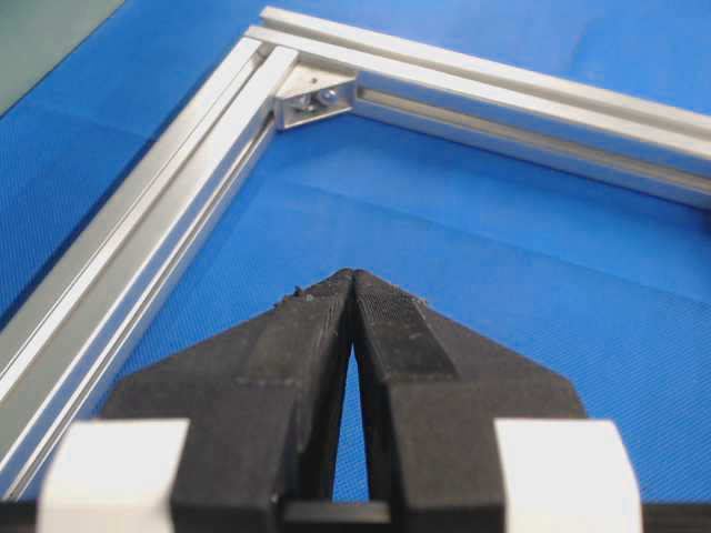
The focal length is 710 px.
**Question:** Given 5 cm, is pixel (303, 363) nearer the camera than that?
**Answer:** no

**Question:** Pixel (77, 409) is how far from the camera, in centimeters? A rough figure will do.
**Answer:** 24

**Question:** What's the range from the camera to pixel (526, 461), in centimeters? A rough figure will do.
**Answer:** 7

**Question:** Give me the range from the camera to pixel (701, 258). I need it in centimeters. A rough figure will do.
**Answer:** 30

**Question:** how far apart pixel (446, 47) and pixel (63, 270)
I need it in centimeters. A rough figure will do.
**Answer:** 24

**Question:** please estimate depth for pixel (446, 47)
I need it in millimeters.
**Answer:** 389

